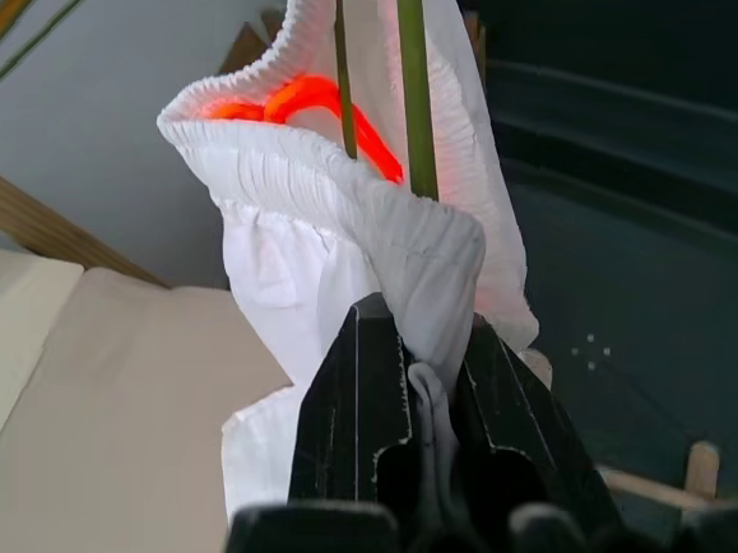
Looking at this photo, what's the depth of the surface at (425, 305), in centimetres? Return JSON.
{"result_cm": 6.8}
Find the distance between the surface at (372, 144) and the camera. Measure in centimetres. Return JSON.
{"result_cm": 13.2}
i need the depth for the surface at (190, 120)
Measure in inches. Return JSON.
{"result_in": 4.9}
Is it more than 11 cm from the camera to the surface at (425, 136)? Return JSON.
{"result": false}
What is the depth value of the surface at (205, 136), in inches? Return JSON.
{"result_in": 4.7}
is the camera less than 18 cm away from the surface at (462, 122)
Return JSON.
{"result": true}
